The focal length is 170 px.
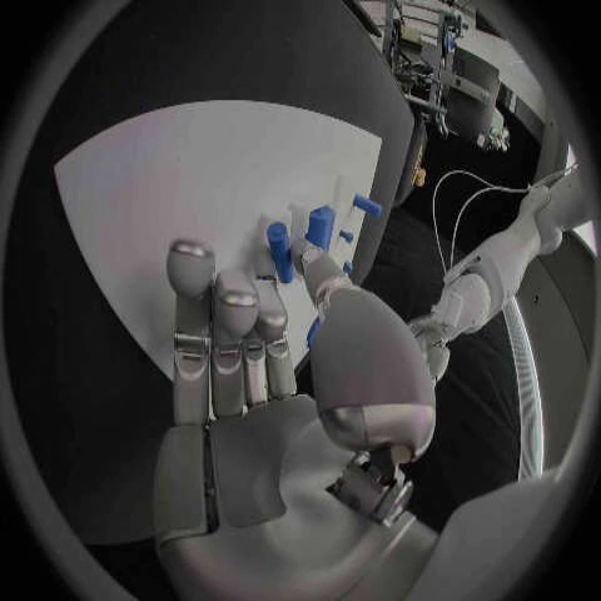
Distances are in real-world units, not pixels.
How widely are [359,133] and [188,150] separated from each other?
19.9 cm

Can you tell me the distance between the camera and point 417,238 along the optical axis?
1.924 metres

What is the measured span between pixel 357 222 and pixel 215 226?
0.270 meters

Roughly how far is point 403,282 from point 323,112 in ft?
5.128

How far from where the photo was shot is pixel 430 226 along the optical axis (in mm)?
2273

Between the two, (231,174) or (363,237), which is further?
(363,237)

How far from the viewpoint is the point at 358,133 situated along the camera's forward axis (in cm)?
16.0

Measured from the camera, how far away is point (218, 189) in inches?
3.24

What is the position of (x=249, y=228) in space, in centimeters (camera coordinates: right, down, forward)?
(-3.3, -4.1, 11.3)

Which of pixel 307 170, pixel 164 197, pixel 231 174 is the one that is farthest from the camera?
pixel 307 170

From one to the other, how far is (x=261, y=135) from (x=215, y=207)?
46 mm

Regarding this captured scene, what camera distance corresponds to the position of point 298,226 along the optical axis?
0.153m

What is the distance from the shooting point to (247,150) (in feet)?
0.273

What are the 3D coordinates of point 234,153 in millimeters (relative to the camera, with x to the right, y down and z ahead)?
(-35, -67, 78)

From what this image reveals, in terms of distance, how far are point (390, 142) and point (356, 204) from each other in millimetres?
197

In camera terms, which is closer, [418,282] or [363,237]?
[363,237]

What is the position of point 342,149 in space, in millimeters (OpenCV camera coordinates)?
(51, -130, 151)

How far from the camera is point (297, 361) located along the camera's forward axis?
363mm

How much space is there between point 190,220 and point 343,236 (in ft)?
0.655

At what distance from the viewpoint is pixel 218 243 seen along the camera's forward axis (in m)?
0.099

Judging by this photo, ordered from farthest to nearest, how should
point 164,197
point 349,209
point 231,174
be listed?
1. point 349,209
2. point 231,174
3. point 164,197

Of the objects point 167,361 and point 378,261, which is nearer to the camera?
point 167,361

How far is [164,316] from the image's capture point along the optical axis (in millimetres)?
86
